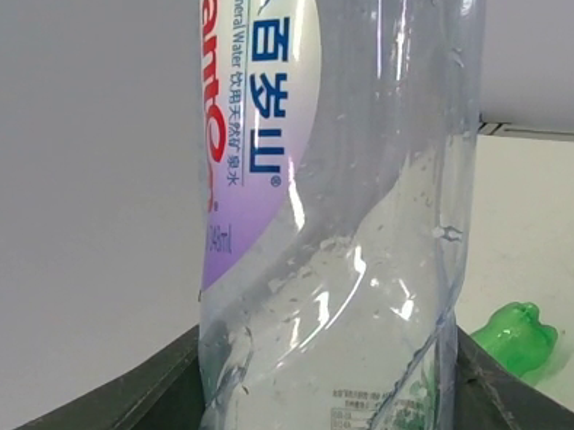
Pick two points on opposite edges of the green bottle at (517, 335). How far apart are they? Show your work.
Physical size: about 6.7 cm
Opposite edges: (494, 312), (549, 366)
Apparent size = sqrt((549 - 494)^2 + (366 - 312)^2) = 77 px
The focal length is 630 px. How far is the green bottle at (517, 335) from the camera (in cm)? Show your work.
Depth = focal length * physical size / apparent size = 630 * 6.7 / 77 = 54.8 cm
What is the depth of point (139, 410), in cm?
9.2
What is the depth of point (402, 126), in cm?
10.2
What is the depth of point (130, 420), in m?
0.088
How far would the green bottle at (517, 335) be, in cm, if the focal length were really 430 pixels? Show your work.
Depth = focal length * physical size / apparent size = 430 * 6.7 / 77 = 37.4 cm
